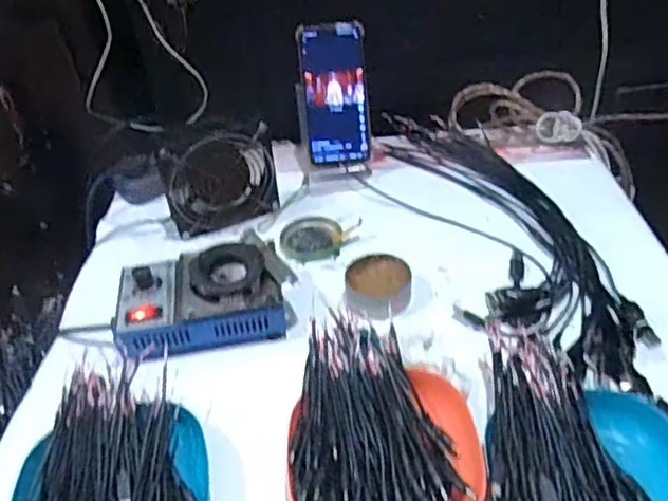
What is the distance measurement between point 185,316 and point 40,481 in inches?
6.74

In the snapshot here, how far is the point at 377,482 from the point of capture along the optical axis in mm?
439

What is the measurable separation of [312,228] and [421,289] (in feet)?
0.47

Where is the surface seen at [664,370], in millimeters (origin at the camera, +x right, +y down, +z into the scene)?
(273, 99, 529)

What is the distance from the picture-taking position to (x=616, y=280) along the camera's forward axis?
598mm

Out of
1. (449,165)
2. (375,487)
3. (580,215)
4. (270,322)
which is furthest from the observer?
(449,165)

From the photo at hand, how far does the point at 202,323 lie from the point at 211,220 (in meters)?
0.18

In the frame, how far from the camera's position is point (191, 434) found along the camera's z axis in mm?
488

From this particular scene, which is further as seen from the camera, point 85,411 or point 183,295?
point 183,295

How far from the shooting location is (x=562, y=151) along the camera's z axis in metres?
0.78

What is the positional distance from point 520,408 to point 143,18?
571mm

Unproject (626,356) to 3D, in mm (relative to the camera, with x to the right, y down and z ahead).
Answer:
(242, 88, 529)

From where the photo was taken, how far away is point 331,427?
18.15 inches

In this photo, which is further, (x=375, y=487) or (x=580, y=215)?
(x=580, y=215)

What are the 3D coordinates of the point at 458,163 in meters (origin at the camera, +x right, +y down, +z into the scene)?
(0.152, -0.107, 0.782)

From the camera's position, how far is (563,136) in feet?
2.54

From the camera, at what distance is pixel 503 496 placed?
0.42 m

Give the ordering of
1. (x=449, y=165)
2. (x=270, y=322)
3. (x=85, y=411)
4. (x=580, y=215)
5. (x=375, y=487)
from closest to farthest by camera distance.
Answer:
(x=375, y=487) → (x=85, y=411) → (x=270, y=322) → (x=580, y=215) → (x=449, y=165)

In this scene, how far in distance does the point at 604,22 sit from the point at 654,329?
368mm

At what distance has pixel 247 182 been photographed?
698mm

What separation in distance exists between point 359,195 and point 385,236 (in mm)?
78

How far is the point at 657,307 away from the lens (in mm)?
572

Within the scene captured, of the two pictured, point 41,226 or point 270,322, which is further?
point 41,226
